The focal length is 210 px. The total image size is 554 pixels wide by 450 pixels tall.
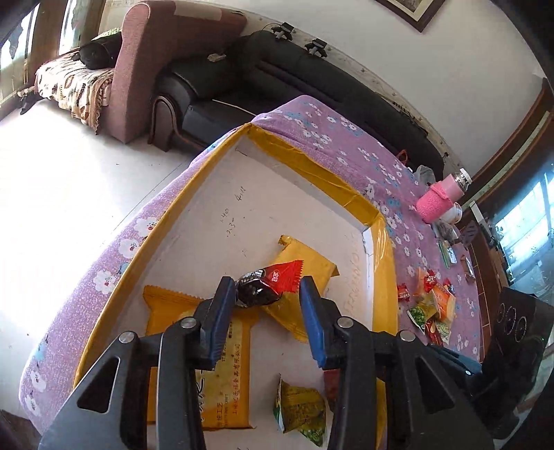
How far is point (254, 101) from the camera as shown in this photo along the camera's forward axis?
1.181 m

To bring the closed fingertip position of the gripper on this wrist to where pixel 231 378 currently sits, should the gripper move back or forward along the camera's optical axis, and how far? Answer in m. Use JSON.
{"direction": "back", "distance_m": 0.022}

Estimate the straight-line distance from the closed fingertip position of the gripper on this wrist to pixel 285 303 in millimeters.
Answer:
32

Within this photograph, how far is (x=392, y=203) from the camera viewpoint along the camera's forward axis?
1.244 feet

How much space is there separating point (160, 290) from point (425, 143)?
1804mm

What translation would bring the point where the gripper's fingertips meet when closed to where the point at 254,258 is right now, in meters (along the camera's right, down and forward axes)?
(-0.010, -0.007, 0.055)

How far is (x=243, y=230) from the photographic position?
0.640 feet

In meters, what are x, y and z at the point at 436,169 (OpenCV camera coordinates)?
(1.326, -0.445, 1.224)

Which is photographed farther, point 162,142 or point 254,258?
point 162,142

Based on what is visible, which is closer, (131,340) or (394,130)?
(131,340)

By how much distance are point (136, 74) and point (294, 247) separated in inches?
46.53

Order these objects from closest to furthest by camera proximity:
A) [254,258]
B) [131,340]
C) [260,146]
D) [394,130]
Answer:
[131,340] < [254,258] < [260,146] < [394,130]

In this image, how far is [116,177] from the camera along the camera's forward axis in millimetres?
966

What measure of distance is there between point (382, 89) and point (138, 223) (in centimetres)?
177.2

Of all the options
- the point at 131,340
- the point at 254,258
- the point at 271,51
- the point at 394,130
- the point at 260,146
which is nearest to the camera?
the point at 131,340

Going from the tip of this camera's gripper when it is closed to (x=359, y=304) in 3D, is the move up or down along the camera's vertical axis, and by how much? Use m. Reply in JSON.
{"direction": "down", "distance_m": 0.054}

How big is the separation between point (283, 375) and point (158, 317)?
0.347 ft

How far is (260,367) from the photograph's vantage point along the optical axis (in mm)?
137

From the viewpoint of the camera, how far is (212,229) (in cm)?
18.0

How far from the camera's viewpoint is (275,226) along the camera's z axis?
217mm

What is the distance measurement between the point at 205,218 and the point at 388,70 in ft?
5.754

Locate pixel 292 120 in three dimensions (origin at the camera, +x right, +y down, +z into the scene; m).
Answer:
(0.051, -0.209, 0.382)

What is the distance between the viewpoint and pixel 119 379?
4.2 cm

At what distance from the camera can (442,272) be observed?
0.370 m

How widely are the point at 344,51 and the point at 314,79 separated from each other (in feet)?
1.381

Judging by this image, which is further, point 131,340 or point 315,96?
point 315,96

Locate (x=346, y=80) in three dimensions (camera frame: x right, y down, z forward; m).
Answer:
(0.549, -1.000, 1.130)
